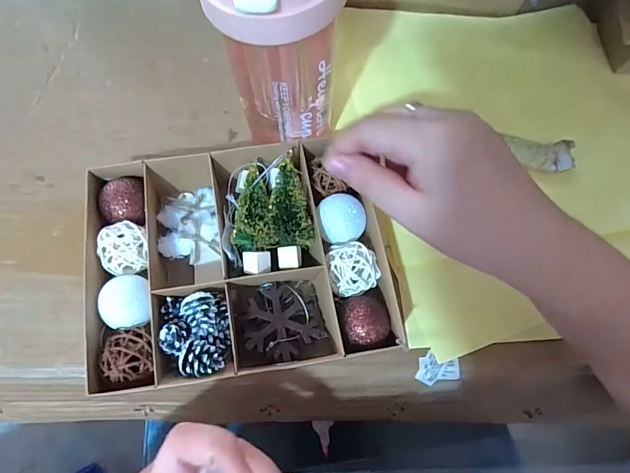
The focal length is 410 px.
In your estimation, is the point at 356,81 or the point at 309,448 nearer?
the point at 356,81

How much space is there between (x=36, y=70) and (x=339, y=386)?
39.1cm

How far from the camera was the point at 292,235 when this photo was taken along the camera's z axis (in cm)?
28.3

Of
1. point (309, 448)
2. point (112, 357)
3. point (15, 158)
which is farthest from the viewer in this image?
point (309, 448)

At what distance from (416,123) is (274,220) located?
115 millimetres

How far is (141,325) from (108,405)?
11.1 cm

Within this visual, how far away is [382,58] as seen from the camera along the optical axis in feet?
1.306

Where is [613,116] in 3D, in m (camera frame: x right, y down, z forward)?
(0.265, -0.107, 0.388)

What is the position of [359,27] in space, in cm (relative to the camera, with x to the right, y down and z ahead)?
(4.3, -20.5, 40.9)

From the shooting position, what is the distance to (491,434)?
0.412 m

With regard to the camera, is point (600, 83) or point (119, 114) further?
point (600, 83)

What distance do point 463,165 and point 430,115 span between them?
0.031 metres

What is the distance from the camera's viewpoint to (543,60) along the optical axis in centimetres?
41.1

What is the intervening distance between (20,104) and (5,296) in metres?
0.178

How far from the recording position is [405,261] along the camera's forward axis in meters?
0.333

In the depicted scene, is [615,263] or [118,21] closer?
[615,263]

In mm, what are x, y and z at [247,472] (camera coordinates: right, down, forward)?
(-34, 117, 202)

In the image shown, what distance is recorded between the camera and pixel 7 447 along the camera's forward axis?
0.921m

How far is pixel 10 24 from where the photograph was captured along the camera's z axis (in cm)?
38.3

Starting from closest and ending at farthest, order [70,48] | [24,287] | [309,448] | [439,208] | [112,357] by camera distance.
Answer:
1. [439,208]
2. [112,357]
3. [24,287]
4. [70,48]
5. [309,448]

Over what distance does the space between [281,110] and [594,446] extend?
376mm

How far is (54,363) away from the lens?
293mm

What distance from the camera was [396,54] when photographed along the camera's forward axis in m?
0.401
